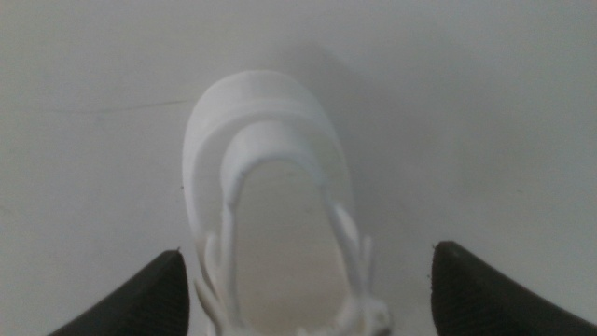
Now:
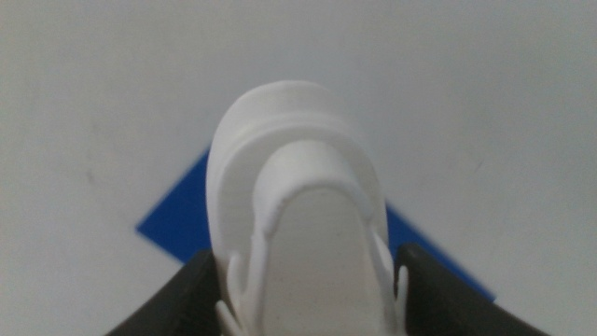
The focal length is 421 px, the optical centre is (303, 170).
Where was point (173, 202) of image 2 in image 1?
out of view
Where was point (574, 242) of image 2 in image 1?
out of view
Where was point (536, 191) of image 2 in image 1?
out of view
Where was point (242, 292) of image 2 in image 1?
moved
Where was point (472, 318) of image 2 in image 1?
on the gripper
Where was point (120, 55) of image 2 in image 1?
out of view
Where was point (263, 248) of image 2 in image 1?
moved
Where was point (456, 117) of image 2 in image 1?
out of view
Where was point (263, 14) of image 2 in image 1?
out of view
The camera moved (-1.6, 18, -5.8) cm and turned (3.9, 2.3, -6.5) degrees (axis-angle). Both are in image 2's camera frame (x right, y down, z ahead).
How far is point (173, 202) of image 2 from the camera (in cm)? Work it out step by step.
In image 1: out of view, so can't triangulate
Estimated depth ≈ 22.3 cm
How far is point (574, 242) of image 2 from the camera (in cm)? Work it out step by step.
In image 1: out of view, so can't triangulate
Estimated depth ≈ 26.8 cm
